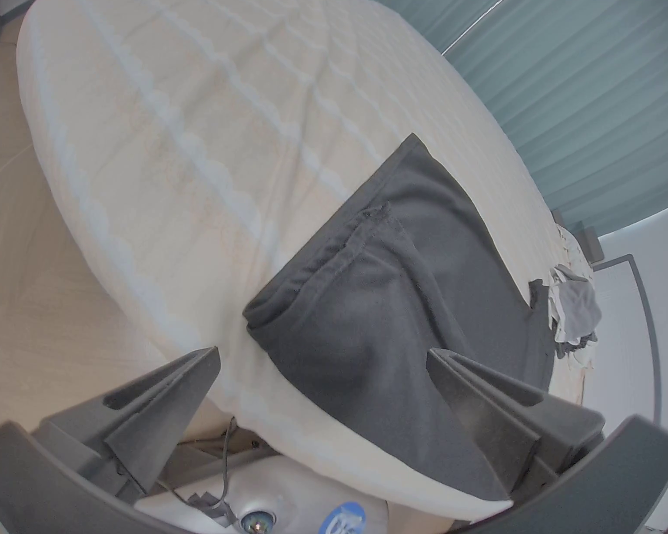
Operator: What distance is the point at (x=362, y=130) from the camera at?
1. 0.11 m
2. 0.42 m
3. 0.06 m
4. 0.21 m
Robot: 4.
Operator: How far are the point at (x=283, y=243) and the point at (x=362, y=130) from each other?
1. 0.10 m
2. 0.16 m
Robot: 2.
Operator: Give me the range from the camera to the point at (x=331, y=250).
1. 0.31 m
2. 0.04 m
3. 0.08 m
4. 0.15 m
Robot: 4.
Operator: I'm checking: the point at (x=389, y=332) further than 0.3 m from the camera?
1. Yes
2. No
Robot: 2.
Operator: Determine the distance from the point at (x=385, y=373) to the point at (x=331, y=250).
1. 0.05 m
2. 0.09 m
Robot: 2.
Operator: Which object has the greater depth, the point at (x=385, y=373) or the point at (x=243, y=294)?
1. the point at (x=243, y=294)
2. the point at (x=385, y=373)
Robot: 2.
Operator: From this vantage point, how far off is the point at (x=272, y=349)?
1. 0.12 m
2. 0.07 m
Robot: 1.
